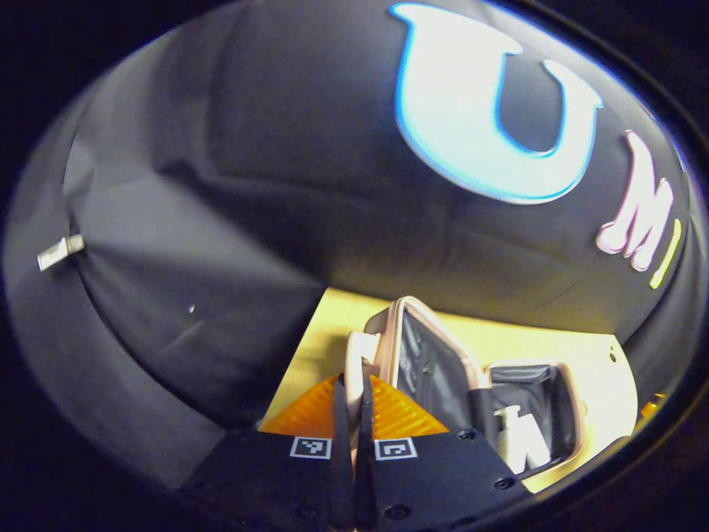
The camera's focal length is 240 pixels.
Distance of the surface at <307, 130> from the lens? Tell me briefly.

235 mm.

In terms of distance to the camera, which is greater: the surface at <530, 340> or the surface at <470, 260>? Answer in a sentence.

The surface at <530, 340> is deeper.

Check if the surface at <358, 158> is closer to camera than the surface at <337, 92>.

no

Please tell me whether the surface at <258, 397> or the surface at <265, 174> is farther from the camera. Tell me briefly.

The surface at <258, 397>, by depth.

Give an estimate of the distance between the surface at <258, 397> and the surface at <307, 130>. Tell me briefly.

567 mm

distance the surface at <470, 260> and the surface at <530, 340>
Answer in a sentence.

It comes to 390 mm.

